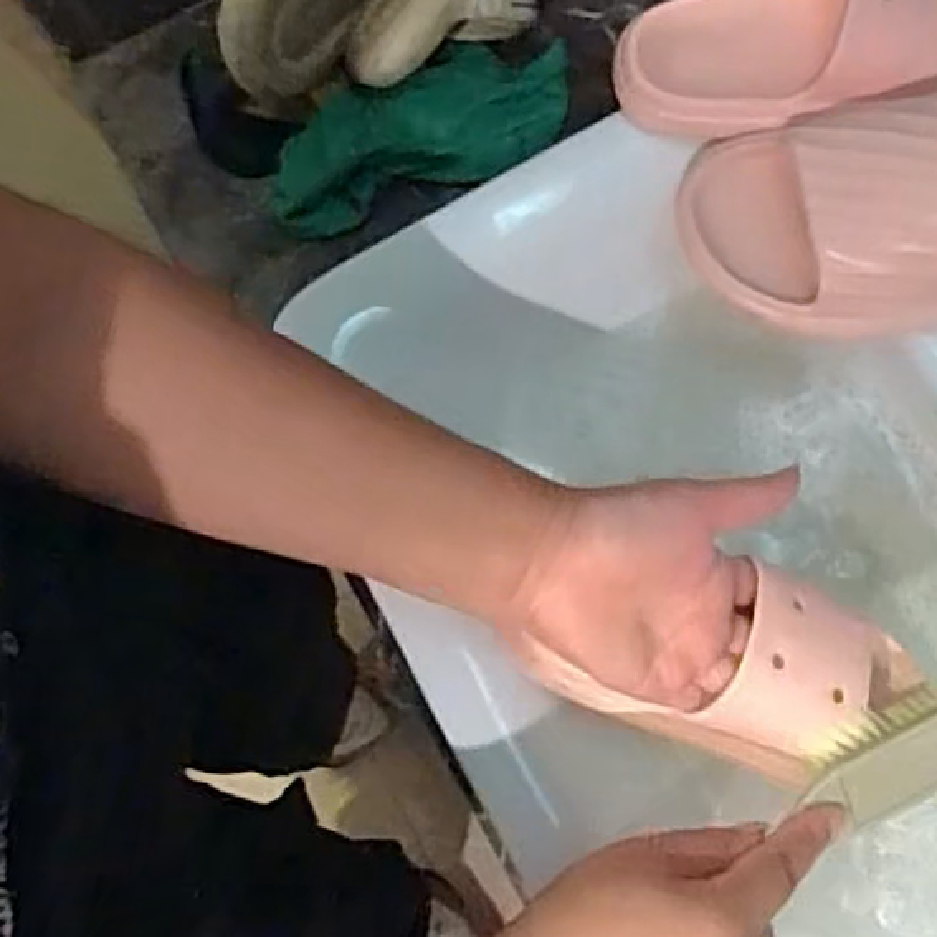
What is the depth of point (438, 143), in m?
0.650
